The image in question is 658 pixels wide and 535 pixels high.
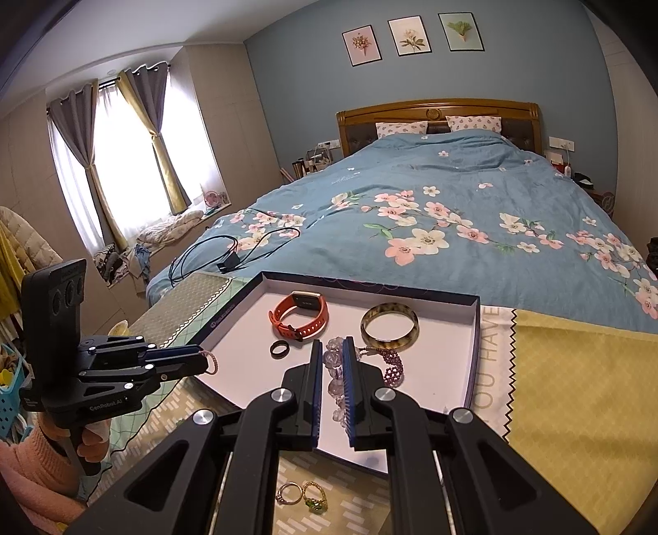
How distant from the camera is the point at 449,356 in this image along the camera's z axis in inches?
8.53

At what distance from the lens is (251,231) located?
0.961 metres

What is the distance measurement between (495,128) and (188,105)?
9.092ft

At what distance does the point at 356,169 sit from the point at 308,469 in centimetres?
144.6

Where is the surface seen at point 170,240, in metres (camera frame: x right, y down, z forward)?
(-1.385, -0.388, 1.842)

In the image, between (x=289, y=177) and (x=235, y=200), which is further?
(x=289, y=177)

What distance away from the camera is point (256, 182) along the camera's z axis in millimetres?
2563

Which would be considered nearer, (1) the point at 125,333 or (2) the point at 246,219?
(1) the point at 125,333

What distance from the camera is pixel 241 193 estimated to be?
2435 mm

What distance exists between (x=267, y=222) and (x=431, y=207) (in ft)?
2.108

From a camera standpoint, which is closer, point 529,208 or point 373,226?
point 373,226

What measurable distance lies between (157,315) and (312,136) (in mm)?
2542

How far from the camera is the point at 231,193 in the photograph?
233.6 cm

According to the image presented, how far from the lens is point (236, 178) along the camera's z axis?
92.01 inches

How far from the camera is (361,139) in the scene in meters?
2.014

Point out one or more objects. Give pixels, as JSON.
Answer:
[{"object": "clear crystal bead bracelet", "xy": [335, 373]}, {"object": "black cable", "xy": [230, 251]}, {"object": "green stone", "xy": [315, 503]}, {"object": "yellow cloth", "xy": [575, 371]}]

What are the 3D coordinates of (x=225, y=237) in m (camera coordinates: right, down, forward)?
(-0.410, -0.185, 0.917)

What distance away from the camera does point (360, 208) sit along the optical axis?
2.236ft
